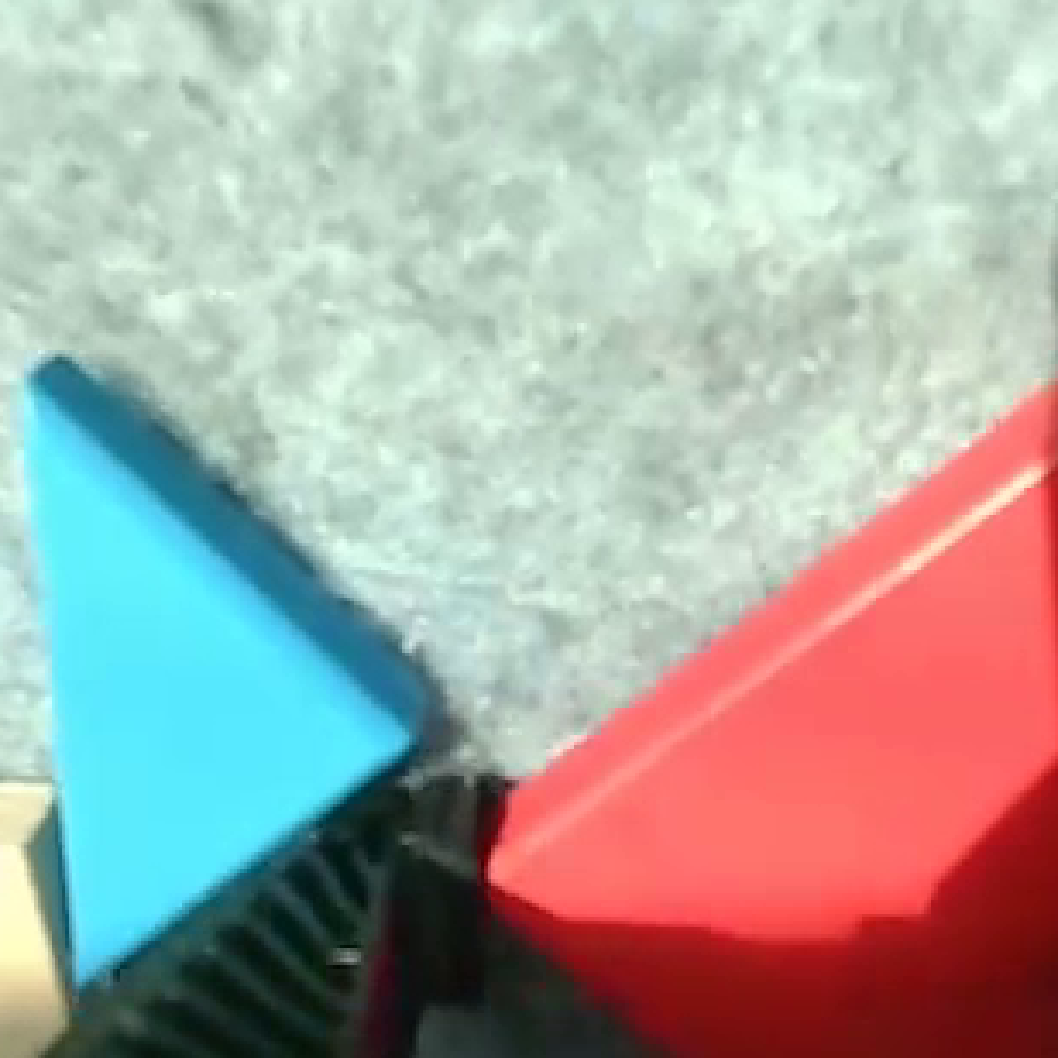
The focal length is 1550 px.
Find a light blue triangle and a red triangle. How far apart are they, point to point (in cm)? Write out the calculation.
Light blue triangle: pixel (173, 671), depth: about 10.4 cm
Red triangle: pixel (877, 791), depth: about 10.4 cm
Offset across the image: about 4.8 cm
Depth offset = 10.4 - 10.4 = 0.0 cm
Distance = sqrt(offset across the image^2 + depth offset^2) = sqrt(4.8^2 + 0.0^2) = 4.8 cm
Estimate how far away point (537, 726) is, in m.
0.116
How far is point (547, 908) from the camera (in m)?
0.108
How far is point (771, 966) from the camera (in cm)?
11.0
